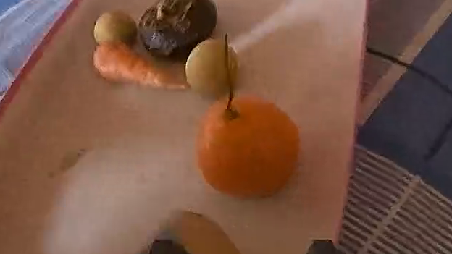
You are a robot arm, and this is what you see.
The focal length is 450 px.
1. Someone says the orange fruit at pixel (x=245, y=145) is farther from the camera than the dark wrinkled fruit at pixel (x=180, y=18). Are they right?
no
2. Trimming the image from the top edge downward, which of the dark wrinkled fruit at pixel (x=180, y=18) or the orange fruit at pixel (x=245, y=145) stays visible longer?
the orange fruit
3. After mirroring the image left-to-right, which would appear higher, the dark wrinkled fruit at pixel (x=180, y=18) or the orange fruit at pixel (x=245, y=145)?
the dark wrinkled fruit
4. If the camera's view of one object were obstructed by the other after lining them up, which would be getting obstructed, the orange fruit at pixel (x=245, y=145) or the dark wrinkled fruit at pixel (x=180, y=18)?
the dark wrinkled fruit
